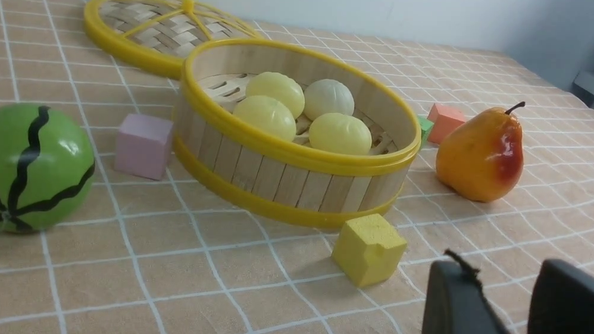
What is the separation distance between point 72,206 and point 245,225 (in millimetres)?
125

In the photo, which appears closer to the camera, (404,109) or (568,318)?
(568,318)

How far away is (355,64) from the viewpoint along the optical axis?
79.8 centimetres

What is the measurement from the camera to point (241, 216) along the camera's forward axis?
0.409m

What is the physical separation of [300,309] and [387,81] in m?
0.494

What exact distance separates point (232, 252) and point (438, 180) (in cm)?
26.9

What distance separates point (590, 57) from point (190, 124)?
1.213 m

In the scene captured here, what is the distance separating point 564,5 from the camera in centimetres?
115.7

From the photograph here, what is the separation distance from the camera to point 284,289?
0.358 m

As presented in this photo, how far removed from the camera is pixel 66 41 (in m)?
0.564

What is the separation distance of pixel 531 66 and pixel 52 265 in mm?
1174

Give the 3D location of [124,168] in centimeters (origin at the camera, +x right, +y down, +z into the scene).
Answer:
(-13.1, 0.1, 40.7)

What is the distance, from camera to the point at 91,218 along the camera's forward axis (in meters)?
0.358

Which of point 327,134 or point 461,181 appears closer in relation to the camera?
point 327,134

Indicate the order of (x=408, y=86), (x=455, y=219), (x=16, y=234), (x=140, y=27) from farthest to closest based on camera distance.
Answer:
1. (x=408, y=86)
2. (x=140, y=27)
3. (x=455, y=219)
4. (x=16, y=234)

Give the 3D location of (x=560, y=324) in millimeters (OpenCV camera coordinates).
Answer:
(50, 30, 102)

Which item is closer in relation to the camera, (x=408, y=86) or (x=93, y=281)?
(x=93, y=281)

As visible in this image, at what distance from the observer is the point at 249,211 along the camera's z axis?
0.417 metres

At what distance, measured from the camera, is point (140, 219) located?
0.372 metres

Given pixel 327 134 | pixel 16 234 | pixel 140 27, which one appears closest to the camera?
pixel 16 234

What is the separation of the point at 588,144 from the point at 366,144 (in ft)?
1.693

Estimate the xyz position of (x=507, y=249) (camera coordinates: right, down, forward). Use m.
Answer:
(0.189, 0.074, 0.487)

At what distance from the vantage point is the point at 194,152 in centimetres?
42.7
